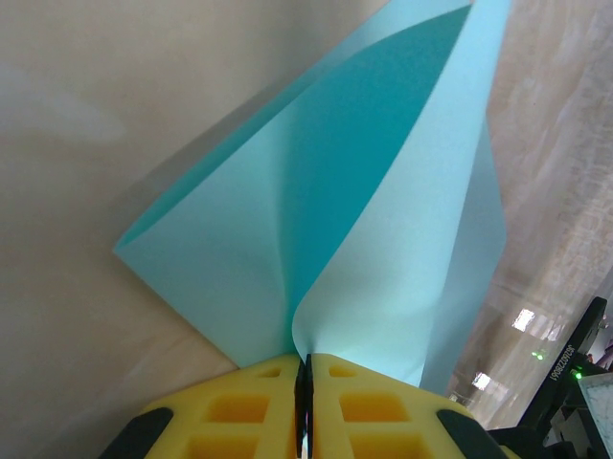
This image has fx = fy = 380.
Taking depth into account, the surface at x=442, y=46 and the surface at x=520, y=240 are 127mm apart.
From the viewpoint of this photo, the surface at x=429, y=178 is 95mm away.
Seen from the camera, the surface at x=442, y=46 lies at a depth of 82mm.
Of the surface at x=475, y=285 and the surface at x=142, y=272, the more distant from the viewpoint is the surface at x=475, y=285.
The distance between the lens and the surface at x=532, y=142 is 149mm.
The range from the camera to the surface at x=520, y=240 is 176mm.
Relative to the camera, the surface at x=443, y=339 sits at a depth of 152mm.
